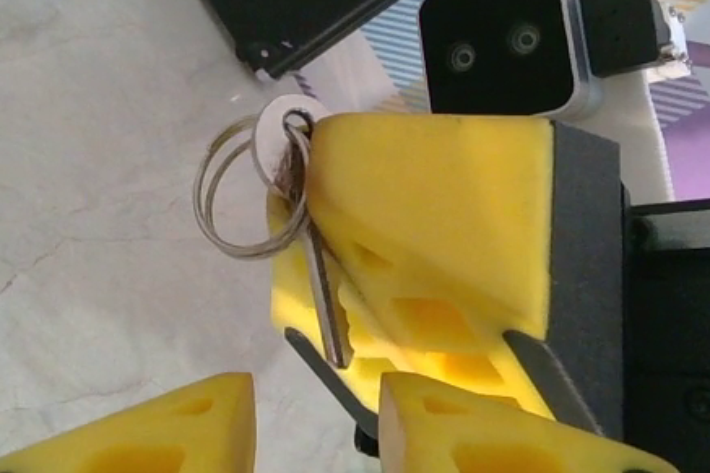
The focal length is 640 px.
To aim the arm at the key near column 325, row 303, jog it 1 millimetre right and 11 millimetres up.
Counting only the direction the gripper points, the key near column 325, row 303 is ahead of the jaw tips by 10 millimetres.
